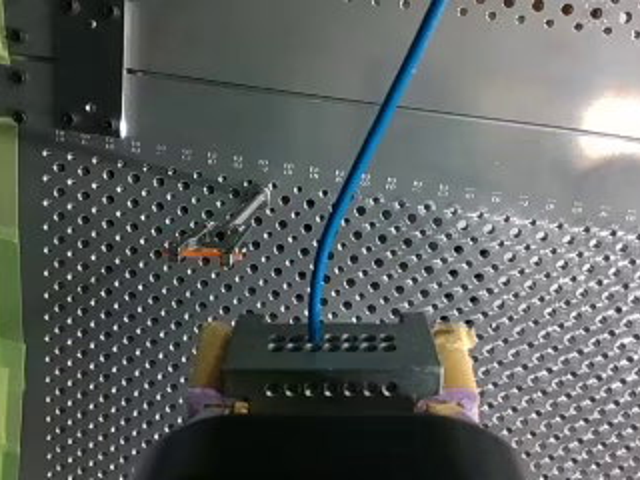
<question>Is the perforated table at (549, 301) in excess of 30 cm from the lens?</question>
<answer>Yes</answer>
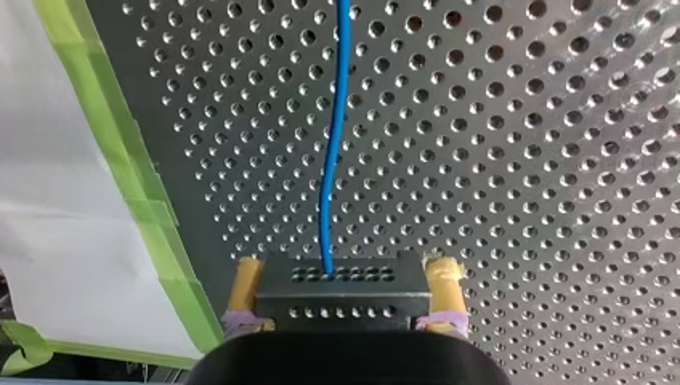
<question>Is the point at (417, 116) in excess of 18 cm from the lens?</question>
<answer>Yes</answer>
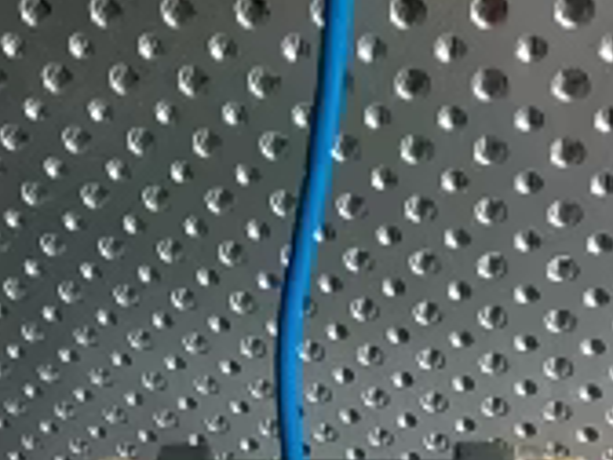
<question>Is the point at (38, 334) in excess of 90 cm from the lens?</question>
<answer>No</answer>
